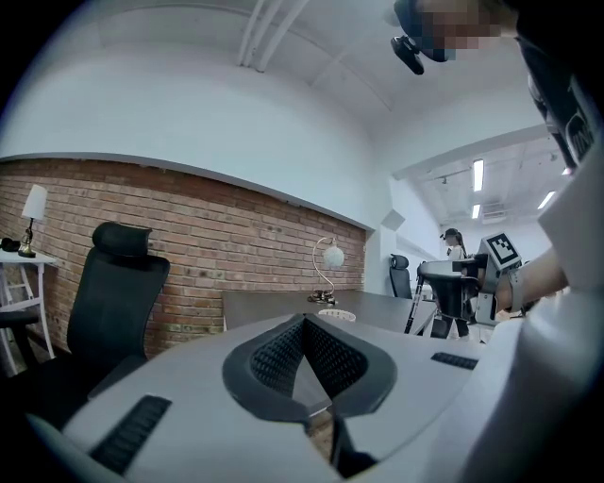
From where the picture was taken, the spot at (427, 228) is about 3.15 m away.
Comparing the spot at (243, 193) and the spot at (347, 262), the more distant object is the spot at (347, 262).
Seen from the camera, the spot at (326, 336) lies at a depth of 0.08 m.
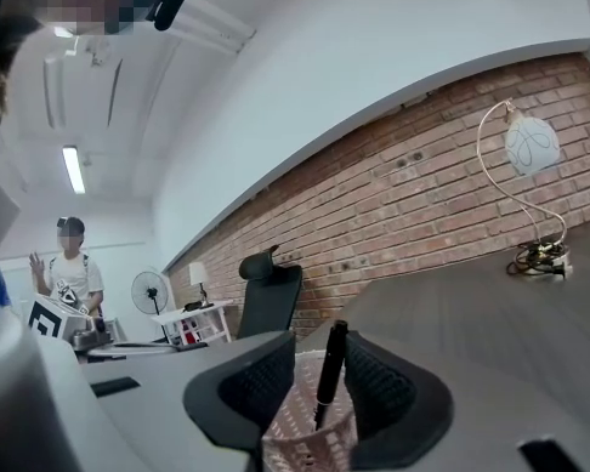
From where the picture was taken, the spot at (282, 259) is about 1.15 m away.
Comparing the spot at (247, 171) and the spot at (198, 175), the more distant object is the spot at (198, 175).
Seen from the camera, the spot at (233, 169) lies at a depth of 1.24 m.
